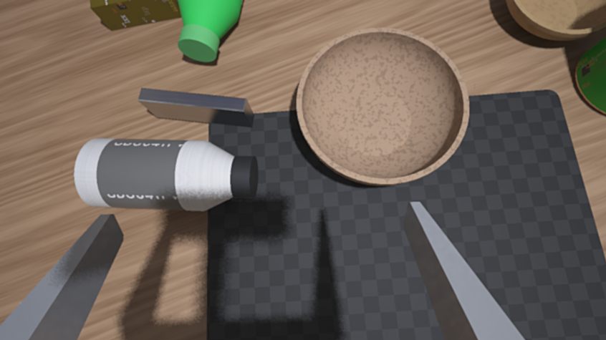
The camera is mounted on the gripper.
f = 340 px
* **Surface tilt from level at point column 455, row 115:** 76 degrees
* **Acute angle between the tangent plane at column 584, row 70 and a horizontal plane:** 90 degrees
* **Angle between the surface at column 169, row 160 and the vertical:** 82 degrees
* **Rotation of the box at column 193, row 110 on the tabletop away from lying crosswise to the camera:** 8 degrees
